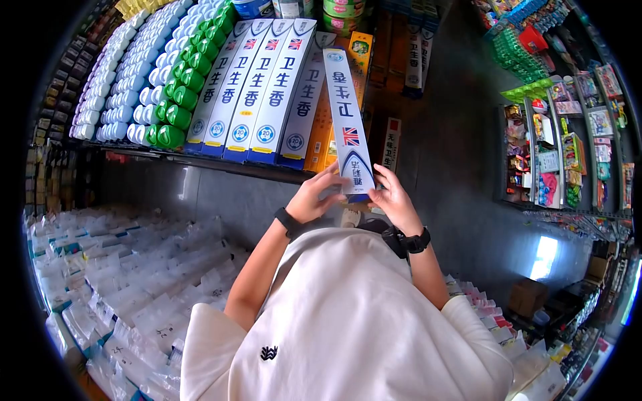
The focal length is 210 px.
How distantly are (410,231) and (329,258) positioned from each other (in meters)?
0.150

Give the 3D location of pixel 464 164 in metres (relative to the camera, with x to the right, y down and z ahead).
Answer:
(1.096, -0.327, 1.493)

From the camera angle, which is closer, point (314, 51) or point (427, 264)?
point (427, 264)

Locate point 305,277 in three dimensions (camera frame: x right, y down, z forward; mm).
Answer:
(-43, 104, 271)

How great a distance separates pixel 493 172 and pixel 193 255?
7.354ft

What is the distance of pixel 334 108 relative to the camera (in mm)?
430

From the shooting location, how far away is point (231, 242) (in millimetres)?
1316

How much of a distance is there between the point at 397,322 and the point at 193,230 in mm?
1279

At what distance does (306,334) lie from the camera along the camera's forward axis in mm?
172

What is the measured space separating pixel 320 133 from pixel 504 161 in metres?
1.671

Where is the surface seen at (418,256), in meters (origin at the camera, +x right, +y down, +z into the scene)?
(0.156, 0.104, 0.361)

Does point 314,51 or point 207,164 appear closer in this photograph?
point 314,51

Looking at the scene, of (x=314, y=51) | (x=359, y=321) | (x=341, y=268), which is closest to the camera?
(x=359, y=321)

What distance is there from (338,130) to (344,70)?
0.725 ft

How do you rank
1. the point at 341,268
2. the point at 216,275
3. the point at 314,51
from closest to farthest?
the point at 341,268
the point at 314,51
the point at 216,275

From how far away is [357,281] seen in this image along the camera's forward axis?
27.5 cm

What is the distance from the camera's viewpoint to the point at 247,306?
11.90 inches

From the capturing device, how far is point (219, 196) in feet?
4.436

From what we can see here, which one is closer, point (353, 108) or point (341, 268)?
point (341, 268)

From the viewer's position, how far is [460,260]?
1.496m

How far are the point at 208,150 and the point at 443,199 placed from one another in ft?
5.177

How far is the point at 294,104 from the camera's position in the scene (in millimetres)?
525

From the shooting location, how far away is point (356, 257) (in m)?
0.359
